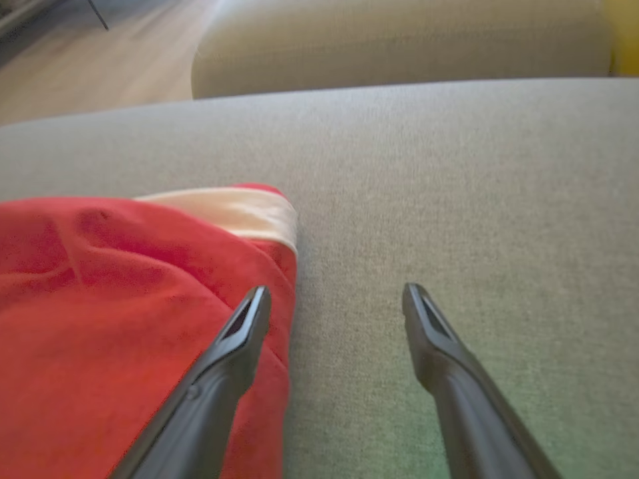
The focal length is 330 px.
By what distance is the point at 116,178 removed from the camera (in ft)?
0.840

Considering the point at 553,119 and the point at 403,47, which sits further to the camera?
the point at 403,47

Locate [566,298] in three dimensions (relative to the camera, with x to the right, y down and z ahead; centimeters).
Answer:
(9.4, 2.2, 11.9)

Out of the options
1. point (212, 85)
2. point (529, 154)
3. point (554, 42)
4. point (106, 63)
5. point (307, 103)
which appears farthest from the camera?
point (106, 63)

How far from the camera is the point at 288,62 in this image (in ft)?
1.502

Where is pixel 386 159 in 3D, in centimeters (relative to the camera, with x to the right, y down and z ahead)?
(3.9, -4.6, 19.3)

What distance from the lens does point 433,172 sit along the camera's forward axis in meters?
0.177

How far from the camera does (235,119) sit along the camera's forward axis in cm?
27.1

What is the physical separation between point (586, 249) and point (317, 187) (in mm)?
131

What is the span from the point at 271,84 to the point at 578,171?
1.362 ft

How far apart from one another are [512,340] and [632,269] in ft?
0.187

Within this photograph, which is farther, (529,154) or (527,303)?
(529,154)

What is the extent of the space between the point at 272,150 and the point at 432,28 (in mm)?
309

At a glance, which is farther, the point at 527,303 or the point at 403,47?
the point at 403,47

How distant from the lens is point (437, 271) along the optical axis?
0.139 metres

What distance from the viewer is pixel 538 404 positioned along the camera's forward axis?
101 millimetres

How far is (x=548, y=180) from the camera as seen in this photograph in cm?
15.6

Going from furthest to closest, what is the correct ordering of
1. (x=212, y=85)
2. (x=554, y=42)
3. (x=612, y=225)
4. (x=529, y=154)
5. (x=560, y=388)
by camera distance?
(x=212, y=85), (x=554, y=42), (x=529, y=154), (x=612, y=225), (x=560, y=388)

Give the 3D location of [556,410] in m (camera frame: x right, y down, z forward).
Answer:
(0.077, 0.056, 0.099)

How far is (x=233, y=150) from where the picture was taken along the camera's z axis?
24.0 cm

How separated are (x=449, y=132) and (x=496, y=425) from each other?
177 millimetres

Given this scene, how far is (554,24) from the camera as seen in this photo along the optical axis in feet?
1.238

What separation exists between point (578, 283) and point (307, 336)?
109 mm
